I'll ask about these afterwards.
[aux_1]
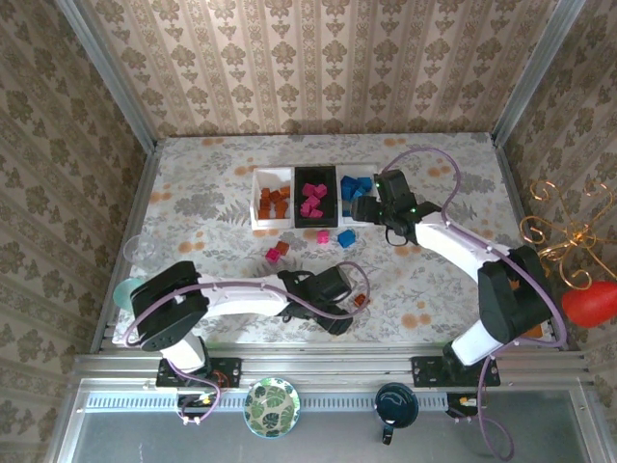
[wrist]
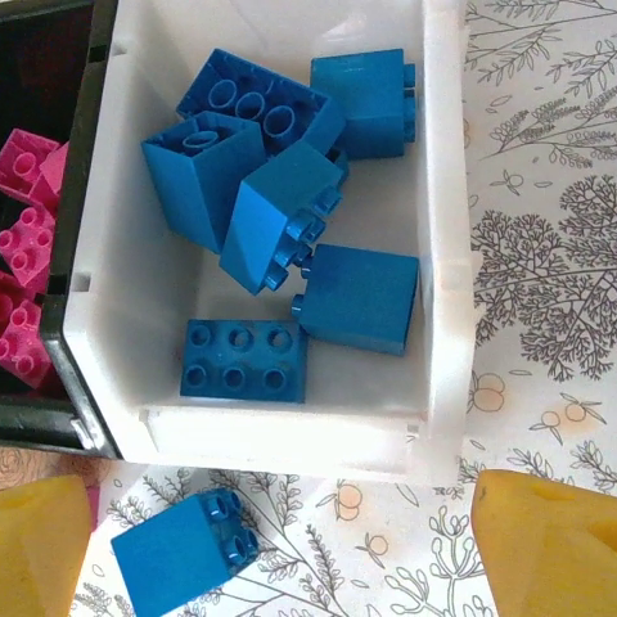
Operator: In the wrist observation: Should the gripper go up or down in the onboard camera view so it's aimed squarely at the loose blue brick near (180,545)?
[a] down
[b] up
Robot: a
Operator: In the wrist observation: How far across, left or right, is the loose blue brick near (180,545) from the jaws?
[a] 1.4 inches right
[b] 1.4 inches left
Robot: b
